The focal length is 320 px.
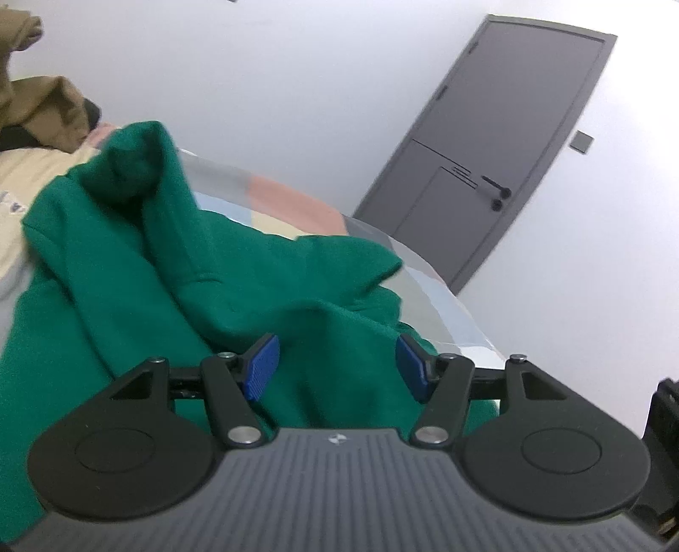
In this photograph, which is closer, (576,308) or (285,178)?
(576,308)

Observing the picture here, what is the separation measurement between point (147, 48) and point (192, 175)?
114.3 cm

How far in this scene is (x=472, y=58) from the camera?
1477 millimetres

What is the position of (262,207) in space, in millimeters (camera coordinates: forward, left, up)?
(607, 151, 124)

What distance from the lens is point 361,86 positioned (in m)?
1.536

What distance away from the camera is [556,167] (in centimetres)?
103.0

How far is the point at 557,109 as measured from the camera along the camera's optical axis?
40.75 inches

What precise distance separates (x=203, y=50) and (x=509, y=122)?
4.912 feet

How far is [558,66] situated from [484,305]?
4.083 ft

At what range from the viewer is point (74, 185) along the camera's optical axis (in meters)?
0.222

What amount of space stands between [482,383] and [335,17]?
1.743m

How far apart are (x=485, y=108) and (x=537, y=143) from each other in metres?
0.404

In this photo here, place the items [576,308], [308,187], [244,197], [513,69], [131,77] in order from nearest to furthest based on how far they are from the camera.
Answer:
[244,197]
[576,308]
[131,77]
[513,69]
[308,187]

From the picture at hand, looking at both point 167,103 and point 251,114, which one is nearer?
point 167,103

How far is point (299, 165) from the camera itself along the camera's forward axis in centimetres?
171.7

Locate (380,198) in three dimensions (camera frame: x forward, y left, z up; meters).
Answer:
(1.891, -0.255, 0.435)

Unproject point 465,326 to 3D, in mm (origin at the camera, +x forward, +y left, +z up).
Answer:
(708, -303, -136)

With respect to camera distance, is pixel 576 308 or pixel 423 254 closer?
pixel 576 308

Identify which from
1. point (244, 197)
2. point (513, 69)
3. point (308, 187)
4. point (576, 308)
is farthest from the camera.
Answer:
point (308, 187)

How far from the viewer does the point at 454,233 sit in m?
1.401

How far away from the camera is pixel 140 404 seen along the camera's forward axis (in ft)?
0.209

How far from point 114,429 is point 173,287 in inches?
7.99

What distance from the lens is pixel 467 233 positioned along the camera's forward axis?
52.67 inches
